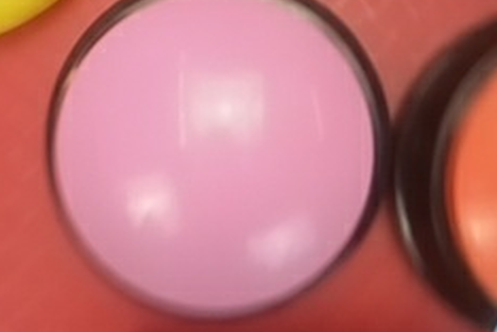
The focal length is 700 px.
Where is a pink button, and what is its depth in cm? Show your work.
Pixel: (217, 120)
Endpoints: (52, 145), (379, 145)
Size in the image = 379 - 52 = 327 px
Actual size ~ 7.2 cm
Depth = focal length * actual size / size in the image = 700 * 7.2 / 327 = 15.4 cm
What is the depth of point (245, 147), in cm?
15.3
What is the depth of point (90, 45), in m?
0.160
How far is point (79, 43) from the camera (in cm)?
17.0
